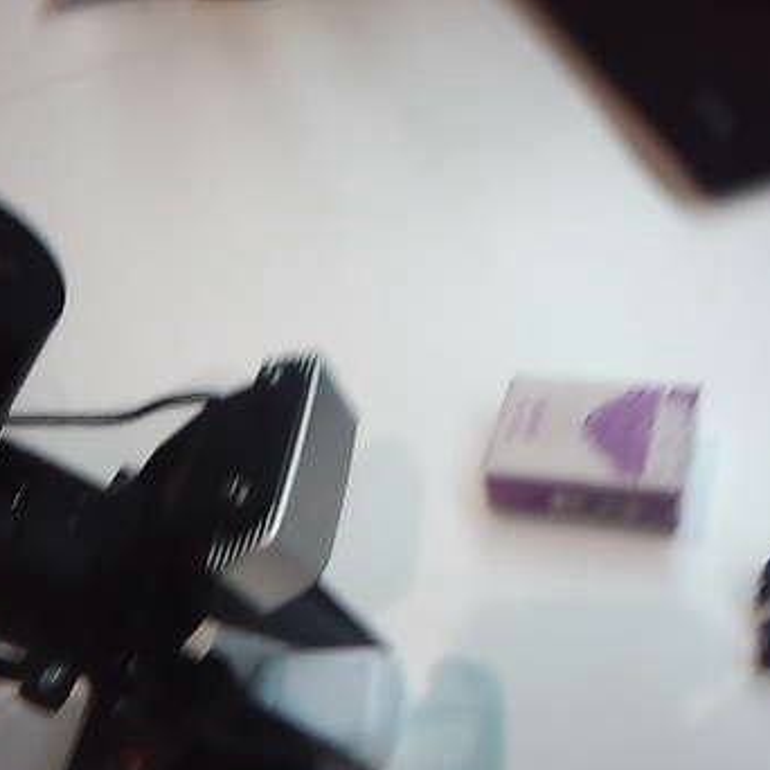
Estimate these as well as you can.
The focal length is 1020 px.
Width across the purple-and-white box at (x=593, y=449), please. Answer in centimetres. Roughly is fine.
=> 7
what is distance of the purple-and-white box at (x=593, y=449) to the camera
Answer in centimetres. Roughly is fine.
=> 39
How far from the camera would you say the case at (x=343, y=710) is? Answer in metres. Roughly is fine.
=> 0.35
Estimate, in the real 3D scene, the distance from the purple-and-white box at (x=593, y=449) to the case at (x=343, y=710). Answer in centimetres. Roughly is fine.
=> 14
